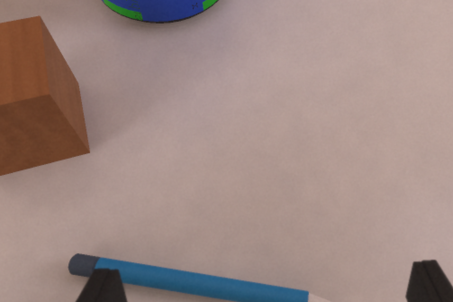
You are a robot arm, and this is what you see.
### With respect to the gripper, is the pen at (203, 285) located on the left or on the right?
Confirmed: left.

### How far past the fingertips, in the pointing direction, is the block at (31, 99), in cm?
6.4 cm.

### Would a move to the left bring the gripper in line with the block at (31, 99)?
Yes.

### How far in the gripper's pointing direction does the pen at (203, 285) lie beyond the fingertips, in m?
It's 0.032 m.

